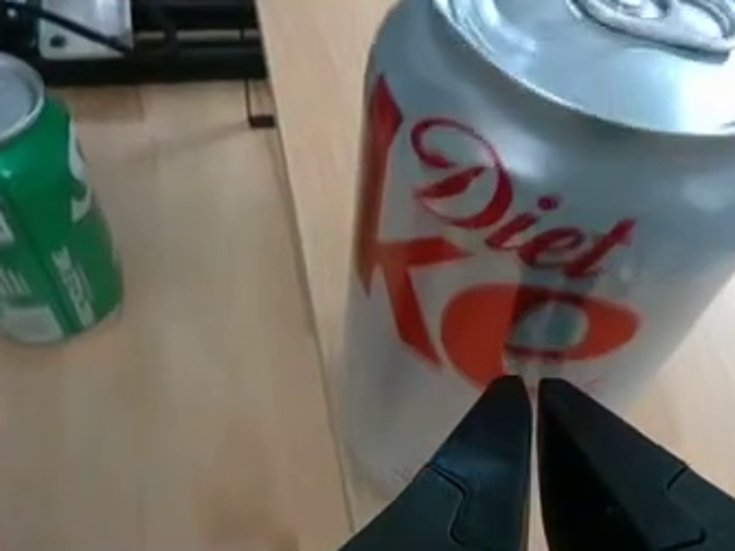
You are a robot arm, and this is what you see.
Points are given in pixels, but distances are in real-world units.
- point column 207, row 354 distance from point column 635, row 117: 29.8 centimeters.
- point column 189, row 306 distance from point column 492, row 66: 30.6 centimeters.
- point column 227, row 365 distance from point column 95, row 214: 9.0 centimeters.
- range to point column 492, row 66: 9.5 centimeters.
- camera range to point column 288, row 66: 27.0 centimeters.
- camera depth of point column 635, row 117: 9.3 centimeters.
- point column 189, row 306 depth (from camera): 37.9 centimeters.
